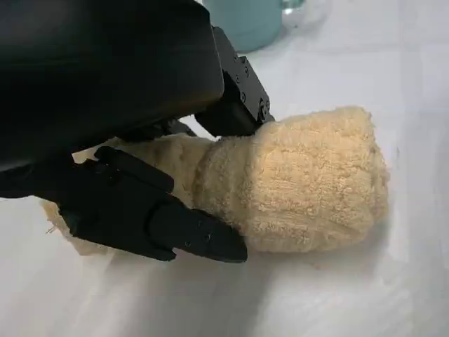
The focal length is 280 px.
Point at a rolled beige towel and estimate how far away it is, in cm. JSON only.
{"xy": [309, 182], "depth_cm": 11.4}
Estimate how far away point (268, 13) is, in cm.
26.6
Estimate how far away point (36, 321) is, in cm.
16.7
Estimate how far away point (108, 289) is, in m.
0.17
